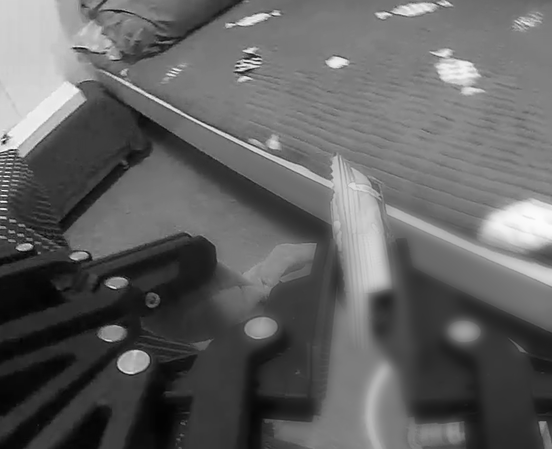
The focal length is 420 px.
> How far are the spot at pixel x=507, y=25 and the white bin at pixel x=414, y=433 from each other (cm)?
~80.1 cm
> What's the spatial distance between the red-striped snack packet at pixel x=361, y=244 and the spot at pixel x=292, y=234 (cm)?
~101.4 cm
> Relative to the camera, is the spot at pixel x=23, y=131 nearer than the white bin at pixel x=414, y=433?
no
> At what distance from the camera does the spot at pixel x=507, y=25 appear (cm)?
~65.5 cm
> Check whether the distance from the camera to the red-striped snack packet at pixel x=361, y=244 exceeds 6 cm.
yes
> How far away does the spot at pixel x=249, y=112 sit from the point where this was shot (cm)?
~78.5 cm
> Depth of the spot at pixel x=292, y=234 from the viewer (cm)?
~112.9 cm
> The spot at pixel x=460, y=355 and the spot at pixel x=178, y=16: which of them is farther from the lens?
the spot at pixel x=178, y=16
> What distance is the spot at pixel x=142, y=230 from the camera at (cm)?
~138.7 cm
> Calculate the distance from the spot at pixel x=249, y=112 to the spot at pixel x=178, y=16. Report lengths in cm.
~60.9 cm
